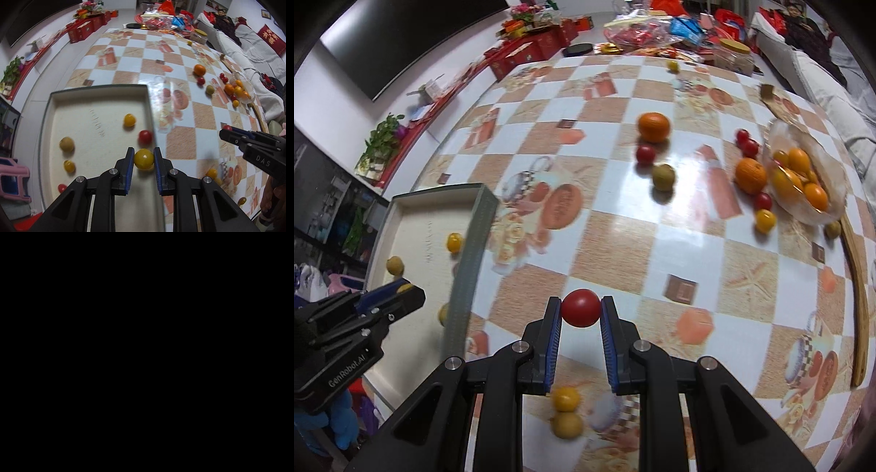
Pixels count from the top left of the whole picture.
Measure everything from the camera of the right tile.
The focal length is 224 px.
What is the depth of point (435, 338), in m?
0.195
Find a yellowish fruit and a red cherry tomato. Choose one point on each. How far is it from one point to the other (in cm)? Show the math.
Yellowish fruit: pixel (566, 424), depth ≈ 12.5 cm
Red cherry tomato: pixel (582, 308), depth ≈ 11.2 cm
Difference across the image ≈ 9.8 cm
Depth difference = 12.5 - 11.2 = 1.3 cm
Distance = √(difference across the image² + depth difference²) = √(9.8² + 1.3²) = 9.9 cm
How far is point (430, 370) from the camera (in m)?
0.182
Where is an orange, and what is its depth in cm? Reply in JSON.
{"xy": [750, 174], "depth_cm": 15.5}
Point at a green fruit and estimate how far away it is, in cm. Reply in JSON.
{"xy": [663, 176], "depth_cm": 18.2}
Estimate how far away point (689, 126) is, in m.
0.221
